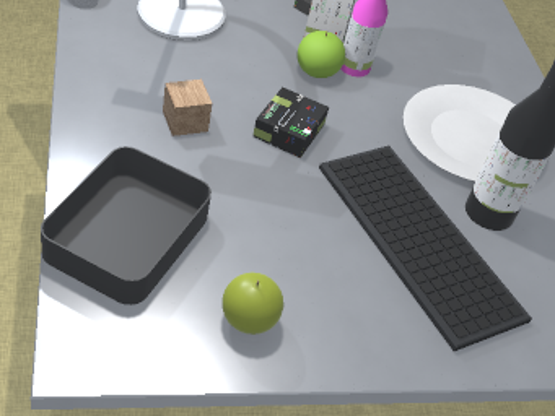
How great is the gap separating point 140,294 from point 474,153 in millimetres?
624

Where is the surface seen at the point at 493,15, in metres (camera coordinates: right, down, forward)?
(0.428, -0.383, 1.725)

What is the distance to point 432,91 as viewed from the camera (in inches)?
58.92

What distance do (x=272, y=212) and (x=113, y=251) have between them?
24.6 cm

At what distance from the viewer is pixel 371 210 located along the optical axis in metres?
1.28

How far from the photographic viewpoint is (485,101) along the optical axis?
1.51 m

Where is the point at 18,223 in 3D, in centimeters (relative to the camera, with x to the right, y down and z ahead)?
(-67.0, 4.0, 218.6)

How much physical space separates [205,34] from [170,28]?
2.54 inches

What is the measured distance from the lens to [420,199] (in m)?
1.31

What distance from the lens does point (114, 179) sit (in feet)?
4.10

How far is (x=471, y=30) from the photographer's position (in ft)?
5.50

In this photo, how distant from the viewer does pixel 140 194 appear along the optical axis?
1.24 metres

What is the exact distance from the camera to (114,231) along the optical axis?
1.18 metres
